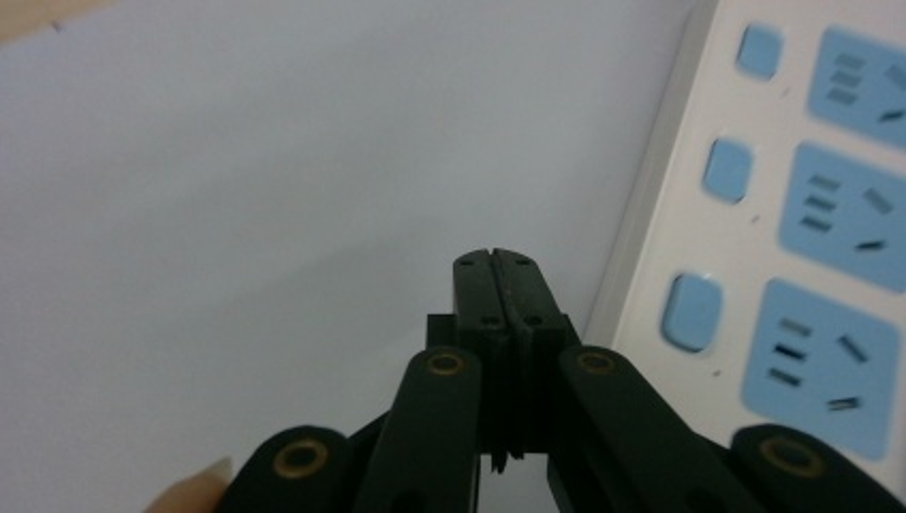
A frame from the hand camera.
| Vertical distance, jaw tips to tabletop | 32 mm |
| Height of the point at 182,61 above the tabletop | 0 mm |
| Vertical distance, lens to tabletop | 143 mm |
